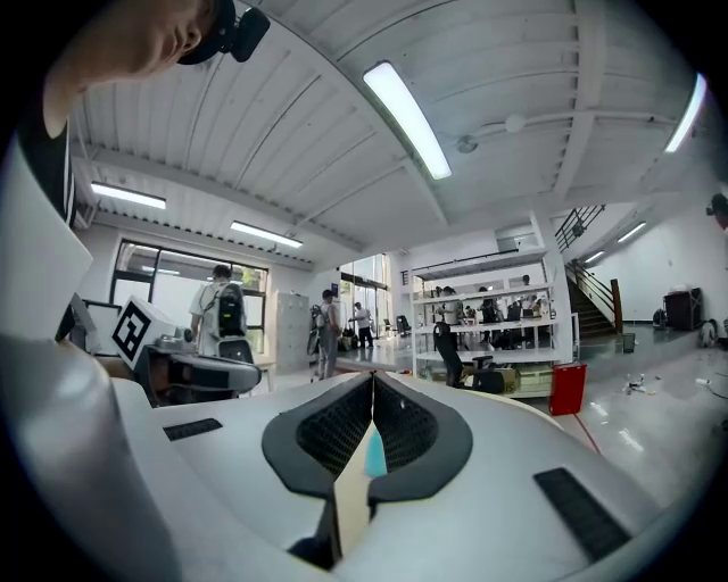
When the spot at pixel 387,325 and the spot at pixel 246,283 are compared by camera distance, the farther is the spot at pixel 387,325.
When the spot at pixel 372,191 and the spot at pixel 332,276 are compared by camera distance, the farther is the spot at pixel 332,276.
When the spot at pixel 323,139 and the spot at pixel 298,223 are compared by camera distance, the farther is the spot at pixel 298,223.
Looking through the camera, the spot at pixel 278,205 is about 2.3 m away.
